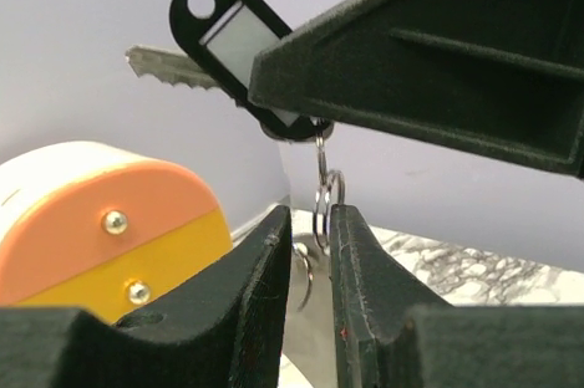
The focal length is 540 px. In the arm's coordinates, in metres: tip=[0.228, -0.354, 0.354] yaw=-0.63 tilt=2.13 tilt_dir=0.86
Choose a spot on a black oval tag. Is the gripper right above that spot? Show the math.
Black oval tag: pixel (229, 36)
Where the gripper would land: (310, 216)
Gap right in the picture: about -0.013 m
Gap up in the picture: about -0.002 m
Picture right, in the arm's axes = (cos(yaw), sin(yaw)) = (cos(-0.63), sin(-0.63)) = (0.808, -0.589)
Picture up, in the arm's axes = (-sin(yaw), cos(yaw)) = (0.589, 0.808)
Move = gap right * picture right + gap up * picture up = -0.013 * (0.808, -0.589) + (-0.002) * (0.589, 0.808) = (-0.012, 0.006) m
Target = tip + move = (0.228, -0.354) + (-0.012, 0.006) = (0.216, -0.348) m
Distance to move = sqrt((-0.012)^2 + 0.006^2) = 0.013 m
Lined up (within 0.02 m)? 0.013 < 0.02, so yes
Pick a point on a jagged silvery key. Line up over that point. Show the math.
Jagged silvery key: pixel (164, 67)
Where the gripper would land: (310, 216)
Gap right in the picture: about -0.031 m
Gap up in the picture: about 0.001 m
Picture right, in the arm's axes = (cos(yaw), sin(yaw)) = (cos(-0.63), sin(-0.63)) = (0.808, -0.589)
Picture up, in the arm's axes = (-sin(yaw), cos(yaw)) = (0.589, 0.808)
Move = gap right * picture right + gap up * picture up = -0.031 * (0.808, -0.589) + 0.001 * (0.589, 0.808) = (-0.024, 0.019) m
Target = tip + move = (0.228, -0.354) + (-0.024, 0.019) = (0.204, -0.335) m
Distance to move = sqrt((-0.024)^2 + 0.019^2) = 0.031 m
Lined up before moving (within 0.02 m)? 0.031 >= 0.02, so no
